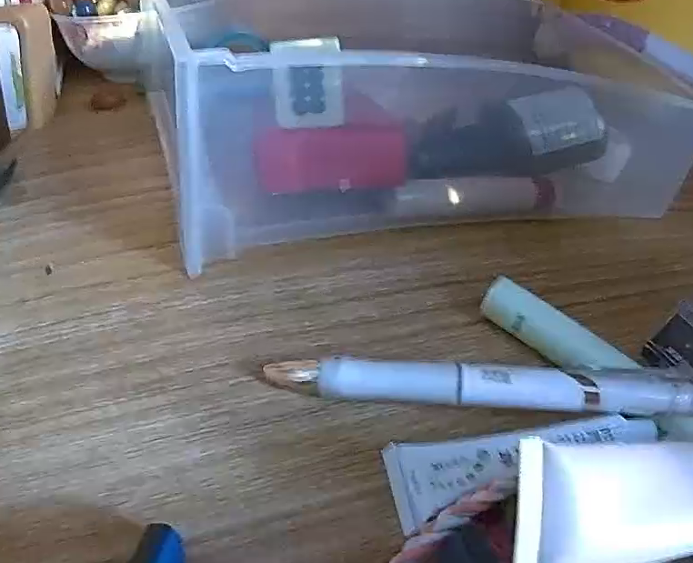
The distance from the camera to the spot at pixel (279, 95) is 0.16 m.
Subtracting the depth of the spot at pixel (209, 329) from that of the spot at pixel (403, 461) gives -0.03 m.
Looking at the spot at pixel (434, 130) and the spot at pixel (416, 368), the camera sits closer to the spot at pixel (416, 368).
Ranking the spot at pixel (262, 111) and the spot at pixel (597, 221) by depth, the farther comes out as the spot at pixel (597, 221).
